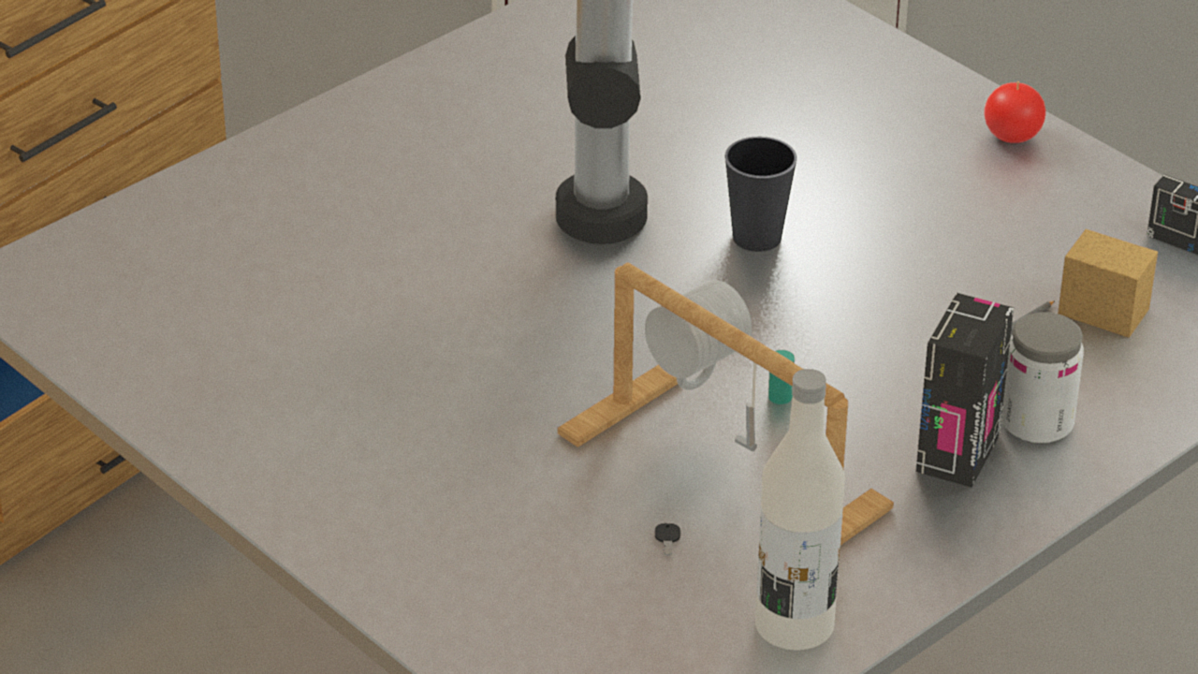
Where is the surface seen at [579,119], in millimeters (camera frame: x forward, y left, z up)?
(3419, 21, 235)

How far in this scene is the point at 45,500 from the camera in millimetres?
4502

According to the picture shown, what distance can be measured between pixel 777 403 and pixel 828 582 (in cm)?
36.5

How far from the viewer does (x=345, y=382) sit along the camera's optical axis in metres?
3.324

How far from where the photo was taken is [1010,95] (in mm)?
3640

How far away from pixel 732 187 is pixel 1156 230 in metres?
0.480

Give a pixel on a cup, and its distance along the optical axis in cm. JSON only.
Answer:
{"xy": [759, 190], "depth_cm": 344.5}

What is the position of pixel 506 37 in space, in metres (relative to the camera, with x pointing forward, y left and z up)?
(3.845, 0.112, 0.363)

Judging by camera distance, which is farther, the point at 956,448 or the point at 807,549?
the point at 956,448

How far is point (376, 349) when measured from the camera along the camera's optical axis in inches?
132.60

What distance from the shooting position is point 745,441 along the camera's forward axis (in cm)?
316.2

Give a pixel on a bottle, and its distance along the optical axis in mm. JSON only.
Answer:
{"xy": [800, 526], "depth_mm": 2916}

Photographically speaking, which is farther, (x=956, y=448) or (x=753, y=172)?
(x=753, y=172)

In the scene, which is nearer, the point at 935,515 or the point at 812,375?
the point at 812,375

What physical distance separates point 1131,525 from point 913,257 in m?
1.211

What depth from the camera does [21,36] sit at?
4208 millimetres

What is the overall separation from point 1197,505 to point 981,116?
1110 millimetres

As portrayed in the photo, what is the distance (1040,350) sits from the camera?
125.26 inches

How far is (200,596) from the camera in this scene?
14.594ft
